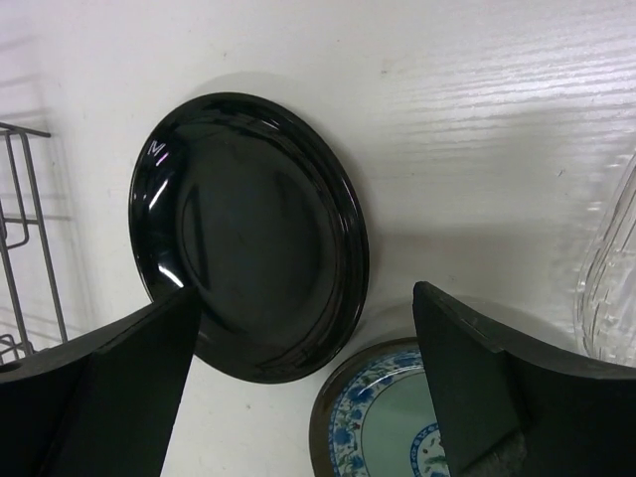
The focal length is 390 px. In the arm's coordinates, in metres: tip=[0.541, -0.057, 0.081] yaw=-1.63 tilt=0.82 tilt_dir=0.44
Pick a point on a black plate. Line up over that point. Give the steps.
Black plate: at (245, 214)
Going straight down, the gripper lands at: (345, 270)
Gap right in the image ≈ -0.057 m
Gap up in the image ≈ 0.023 m
Image right, in the arm's axes = (cos(yaw), sin(yaw)) = (cos(-1.63), sin(-1.63)) = (-0.059, -0.998)
Image up, in the arm's axes = (-sin(yaw), cos(yaw)) = (0.998, -0.059)
Move = gap right × image right + gap up × image up = -0.057 × (-0.059, -0.998) + 0.023 × (0.998, -0.059) = (0.026, 0.056) m
New position = tip + move = (0.541, -0.057) + (0.026, 0.056) = (0.567, -0.001) m
Distance to move = √(0.026² + 0.056²) = 0.062 m
Lined up already (within 0.02 m)? 0.062 ≥ 0.02, so no
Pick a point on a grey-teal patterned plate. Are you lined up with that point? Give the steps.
Grey-teal patterned plate: at (374, 427)
Going straight down, the gripper lands at: (345, 270)
Gap right in the image ≈ 0.011 m
Gap up in the image ≈ -0.086 m
Image right, in the arm's axes = (cos(yaw), sin(yaw)) = (cos(-1.63), sin(-1.63)) = (-0.059, -0.998)
Image up, in the arm's axes = (-sin(yaw), cos(yaw)) = (0.998, -0.059)
Move = gap right × image right + gap up × image up = 0.011 × (-0.059, -0.998) + (-0.086) × (0.998, -0.059) = (-0.086, -0.006) m
New position = tip + move = (0.541, -0.057) + (-0.086, -0.006) = (0.455, -0.063) m
Distance to move = √((-0.086)² + (-0.006)²) = 0.086 m
Lined up (within 0.02 m)? 0.086 ≥ 0.02, so no
